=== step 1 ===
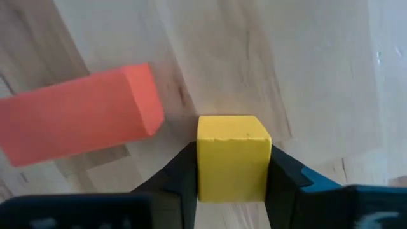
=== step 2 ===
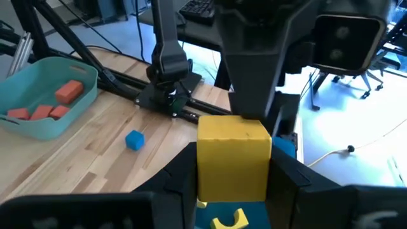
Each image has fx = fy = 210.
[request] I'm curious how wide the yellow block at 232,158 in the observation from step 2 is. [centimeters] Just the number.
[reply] 2.9
